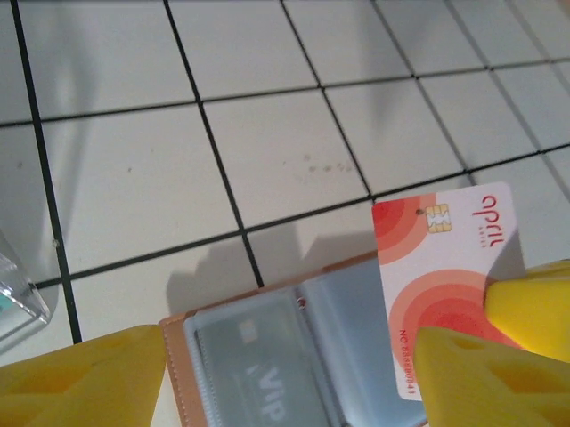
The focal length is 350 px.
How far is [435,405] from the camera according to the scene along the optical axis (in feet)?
0.270

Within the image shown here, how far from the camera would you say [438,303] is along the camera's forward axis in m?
0.143

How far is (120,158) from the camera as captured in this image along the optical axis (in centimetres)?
21.7

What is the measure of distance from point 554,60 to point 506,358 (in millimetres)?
465

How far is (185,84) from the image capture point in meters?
0.250

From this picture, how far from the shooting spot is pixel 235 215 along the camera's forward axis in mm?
224

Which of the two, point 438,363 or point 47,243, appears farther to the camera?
point 47,243

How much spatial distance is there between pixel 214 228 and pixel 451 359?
0.164 meters

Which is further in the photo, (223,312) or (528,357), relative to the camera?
(223,312)

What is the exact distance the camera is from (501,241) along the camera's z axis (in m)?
0.134

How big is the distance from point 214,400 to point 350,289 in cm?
10.0

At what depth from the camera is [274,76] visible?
0.275 meters

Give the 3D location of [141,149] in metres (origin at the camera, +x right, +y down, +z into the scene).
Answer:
(-0.090, -0.042, 0.223)

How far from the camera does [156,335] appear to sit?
0.292ft

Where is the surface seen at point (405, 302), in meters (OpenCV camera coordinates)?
(0.052, 0.037, 0.149)

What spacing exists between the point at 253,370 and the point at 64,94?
20.5 cm

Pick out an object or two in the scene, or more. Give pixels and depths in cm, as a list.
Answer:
- red card [436, 276]: 14.3 cm
- grey card marked VIP [258, 355]: 18.9 cm

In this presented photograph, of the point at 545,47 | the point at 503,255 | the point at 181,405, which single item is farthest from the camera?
the point at 545,47
